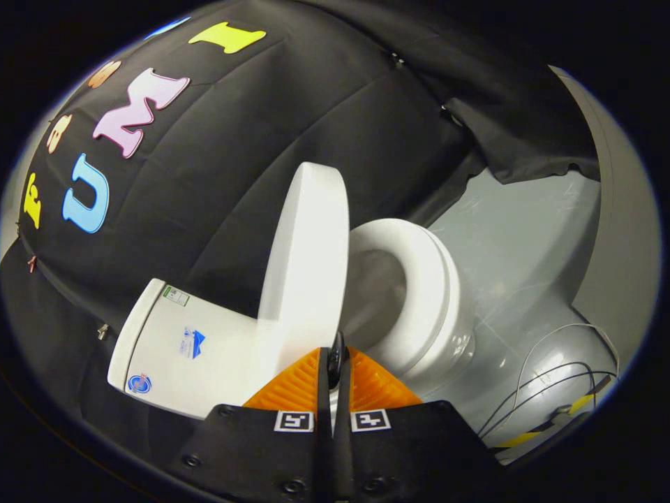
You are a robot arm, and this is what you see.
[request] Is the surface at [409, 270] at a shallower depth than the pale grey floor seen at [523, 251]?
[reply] Yes
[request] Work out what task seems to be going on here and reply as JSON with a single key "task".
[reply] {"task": "raising or lowering a toilet lid"}
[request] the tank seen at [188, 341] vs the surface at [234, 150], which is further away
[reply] The surface at [234, 150]
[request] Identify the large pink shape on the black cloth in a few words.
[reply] A letter M
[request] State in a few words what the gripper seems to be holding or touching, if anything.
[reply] Seemingly the edge of the white toilet lid
